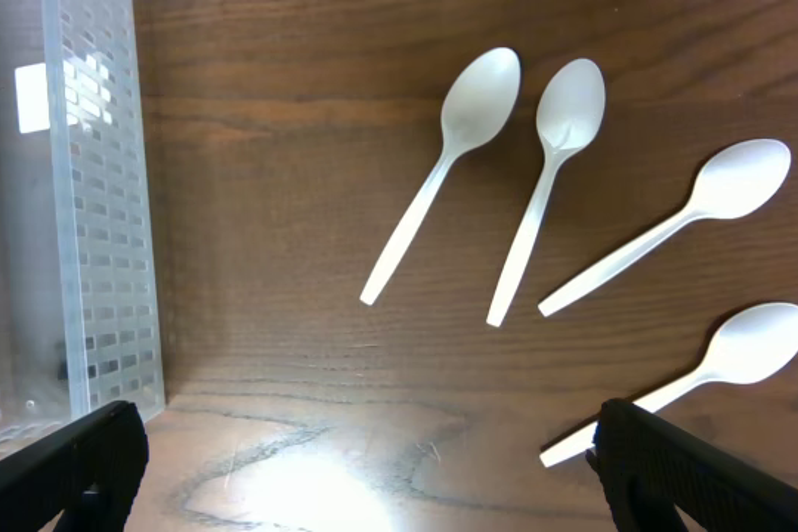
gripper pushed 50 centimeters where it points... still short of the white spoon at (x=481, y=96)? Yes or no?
No

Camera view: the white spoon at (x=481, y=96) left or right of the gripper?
Right

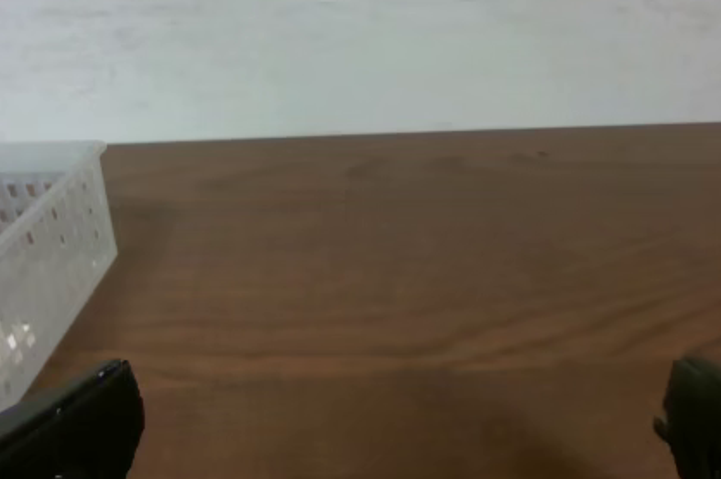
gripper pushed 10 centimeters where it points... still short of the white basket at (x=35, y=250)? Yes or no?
Yes

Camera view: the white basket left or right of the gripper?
Left

